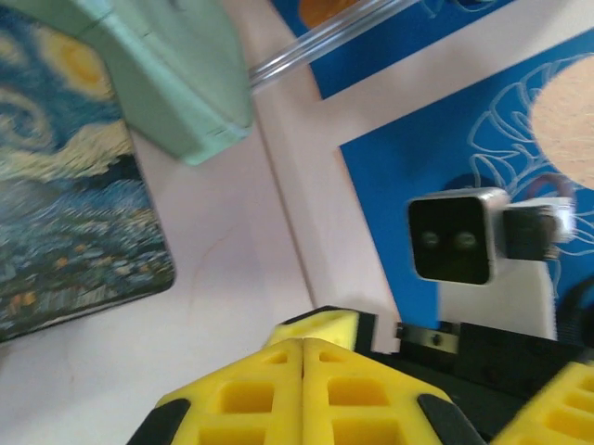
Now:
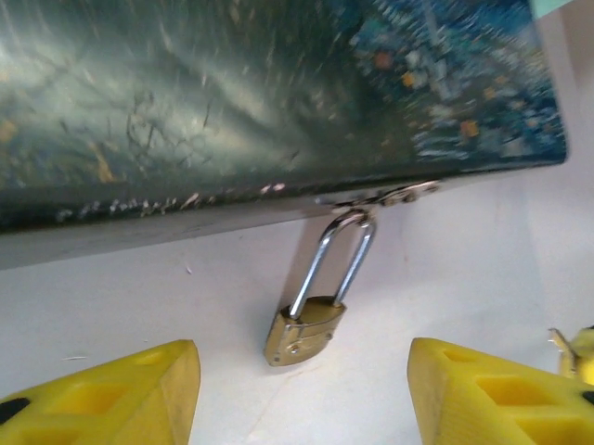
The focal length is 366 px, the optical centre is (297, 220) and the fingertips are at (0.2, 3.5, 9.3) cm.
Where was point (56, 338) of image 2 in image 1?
out of view
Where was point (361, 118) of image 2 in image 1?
out of view
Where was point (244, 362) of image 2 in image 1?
out of view
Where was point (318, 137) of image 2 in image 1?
out of view
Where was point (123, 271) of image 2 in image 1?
out of view
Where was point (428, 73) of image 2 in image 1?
out of view
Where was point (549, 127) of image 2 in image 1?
[148, 267]
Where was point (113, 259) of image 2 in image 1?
out of view
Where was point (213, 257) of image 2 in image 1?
out of view
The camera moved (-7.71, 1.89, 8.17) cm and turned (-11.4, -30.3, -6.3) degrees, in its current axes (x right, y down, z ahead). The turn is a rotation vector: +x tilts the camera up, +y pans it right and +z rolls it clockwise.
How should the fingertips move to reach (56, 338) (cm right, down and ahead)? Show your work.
Same point in image 1: out of view, so can't triangulate
Estimated depth ≈ 11.1 cm
Right of the camera = (x − centre x) × depth / focal length = (56 − 297) × 11.1 / 366 = -7.3 cm
Down from the camera = (y − centre y) × depth / focal length = (338 − 220) × 11.1 / 366 = 3.6 cm
From the fingertips = (right, down, depth) − fingertips = (-7.3, 3.6, 11.1) − (0.2, 3.5, 9.3) = (-7.5, 0.1, 1.8) cm
Between the fingers? no
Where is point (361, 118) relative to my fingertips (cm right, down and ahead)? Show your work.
Same point in image 1: out of view, so can't triangulate
Estimated depth ≈ 8.3 cm
Right of the camera = (x − centre x) × depth / focal length = (361 − 297) × 8.3 / 366 = 1.5 cm
Down from the camera = (y − centre y) × depth / focal length = (118 − 220) × 8.3 / 366 = -2.3 cm
From the fingertips = (right, down, depth) − fingertips = (1.5, -2.3, 8.3) − (0.2, 3.5, 9.3) = (1.3, -5.8, -1.0) cm
Between the fingers? no
